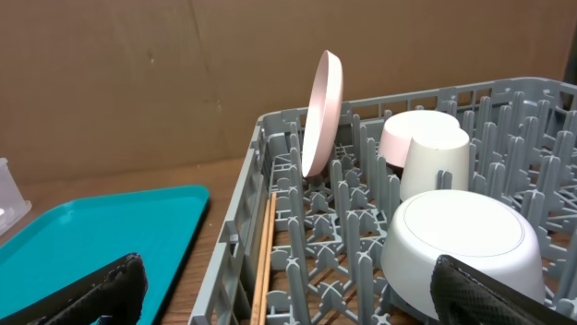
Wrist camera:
What distance is the spot at 258,58 from the camera at in cm? Digits only. -> 56
depth check: the spot at 546,175 beyond the spot at 206,146? -> no
the camera and the spot at 491,204 more than 36 cm apart? -> no
What's the depth to the spot at 208,171 in cm? Digits only. -> 61
Report the point-to-point distance between the spot at 543,54 and the spot at 28,187. Report lengths in cm. Digits only. -> 111
Which would the camera see as farther away: the spot at 543,54 or the spot at 28,187? -> spot at 28,187
